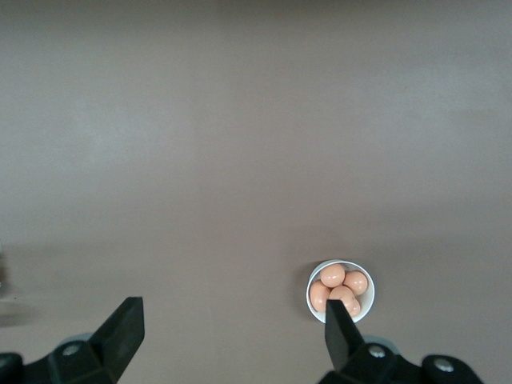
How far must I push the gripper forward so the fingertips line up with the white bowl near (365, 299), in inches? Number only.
13.9
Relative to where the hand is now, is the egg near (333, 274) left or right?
right
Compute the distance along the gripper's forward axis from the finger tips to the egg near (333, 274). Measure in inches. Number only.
13.5
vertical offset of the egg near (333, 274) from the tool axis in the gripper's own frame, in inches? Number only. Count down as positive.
4.6
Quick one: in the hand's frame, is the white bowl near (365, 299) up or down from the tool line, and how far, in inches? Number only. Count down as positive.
6.6
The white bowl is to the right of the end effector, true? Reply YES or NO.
YES
